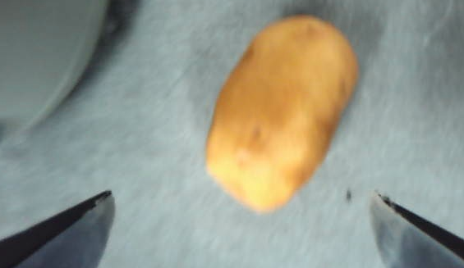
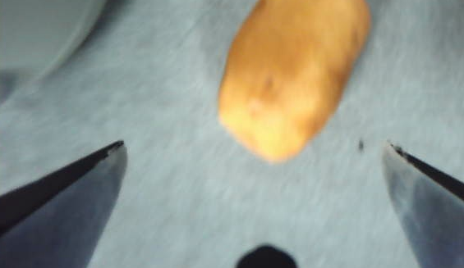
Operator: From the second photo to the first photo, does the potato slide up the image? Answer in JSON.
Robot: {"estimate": "no"}
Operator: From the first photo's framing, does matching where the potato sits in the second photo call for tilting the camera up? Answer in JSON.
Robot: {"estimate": "no"}
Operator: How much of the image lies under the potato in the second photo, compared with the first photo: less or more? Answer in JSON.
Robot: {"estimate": "more"}
